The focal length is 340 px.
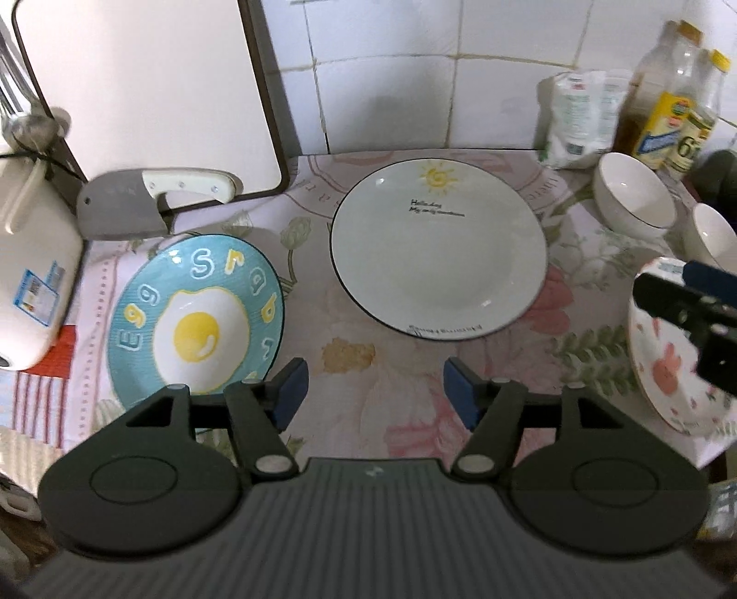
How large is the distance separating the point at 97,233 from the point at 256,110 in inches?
10.87

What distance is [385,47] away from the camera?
0.282m

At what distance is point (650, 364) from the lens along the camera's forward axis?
0.249 meters

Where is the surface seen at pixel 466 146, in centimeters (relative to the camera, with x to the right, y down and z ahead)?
(12.1, -18.4, 40.1)

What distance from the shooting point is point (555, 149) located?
0.353 metres

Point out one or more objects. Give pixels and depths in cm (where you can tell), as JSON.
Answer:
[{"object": "rice cooker", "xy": [32, 285]}, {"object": "blue egg plate", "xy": [194, 318], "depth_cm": 30.0}, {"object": "white sun plate", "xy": [437, 248], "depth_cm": 31.7}, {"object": "pink rabbit plate", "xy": [673, 354]}, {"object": "white cutting board", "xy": [152, 96], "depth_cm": 24.6}, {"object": "cleaver", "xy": [152, 202], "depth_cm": 32.7}]

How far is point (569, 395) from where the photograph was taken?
0.277 ft

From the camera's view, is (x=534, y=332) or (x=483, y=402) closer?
(x=483, y=402)

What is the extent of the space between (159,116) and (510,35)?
1.214 ft

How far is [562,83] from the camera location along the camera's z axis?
280 millimetres

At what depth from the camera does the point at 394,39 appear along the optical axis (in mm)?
273

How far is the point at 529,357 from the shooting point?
27.2cm

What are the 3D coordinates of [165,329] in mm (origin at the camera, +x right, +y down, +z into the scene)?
(-206, 39, 296)

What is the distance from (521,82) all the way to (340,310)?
0.325 metres

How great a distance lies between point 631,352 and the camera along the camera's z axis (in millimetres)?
233

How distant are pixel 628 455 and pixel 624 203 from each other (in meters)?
0.407

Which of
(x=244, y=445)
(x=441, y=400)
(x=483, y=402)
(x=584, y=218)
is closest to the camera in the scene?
(x=244, y=445)

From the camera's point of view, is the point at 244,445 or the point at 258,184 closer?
the point at 244,445
